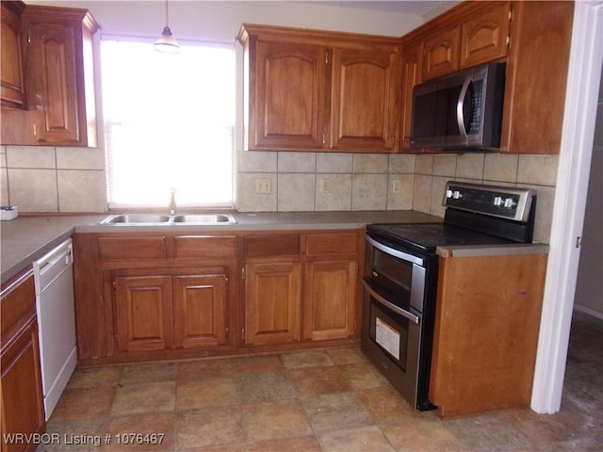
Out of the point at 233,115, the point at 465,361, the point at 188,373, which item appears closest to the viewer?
the point at 465,361

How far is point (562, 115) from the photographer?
2059 millimetres

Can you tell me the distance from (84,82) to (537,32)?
242cm

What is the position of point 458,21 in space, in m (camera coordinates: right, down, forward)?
(0.83, -1.09, 2.37)

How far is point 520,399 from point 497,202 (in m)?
1.02

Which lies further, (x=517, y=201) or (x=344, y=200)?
(x=344, y=200)

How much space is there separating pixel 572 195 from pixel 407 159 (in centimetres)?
150

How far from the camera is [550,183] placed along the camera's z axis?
2154 mm

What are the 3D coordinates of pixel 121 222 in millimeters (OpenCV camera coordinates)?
(-1158, -21, 2857)

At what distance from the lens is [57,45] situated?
2.54 metres

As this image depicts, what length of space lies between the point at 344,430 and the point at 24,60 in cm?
260

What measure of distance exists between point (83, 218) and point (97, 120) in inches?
26.3

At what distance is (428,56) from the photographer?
106 inches

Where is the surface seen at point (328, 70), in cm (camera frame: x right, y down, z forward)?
(17, -100, 286)

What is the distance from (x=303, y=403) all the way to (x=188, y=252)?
106 cm

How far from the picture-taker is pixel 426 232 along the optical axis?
8.14 ft

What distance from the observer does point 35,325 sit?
6.10ft

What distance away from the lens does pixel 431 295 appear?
2.13 m

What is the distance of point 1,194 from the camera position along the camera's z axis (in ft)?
9.26

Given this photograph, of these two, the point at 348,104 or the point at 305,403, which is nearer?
the point at 305,403

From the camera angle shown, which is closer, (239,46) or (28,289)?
(28,289)

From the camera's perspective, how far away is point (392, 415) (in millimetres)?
2213

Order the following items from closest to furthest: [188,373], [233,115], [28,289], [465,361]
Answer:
[28,289]
[465,361]
[188,373]
[233,115]
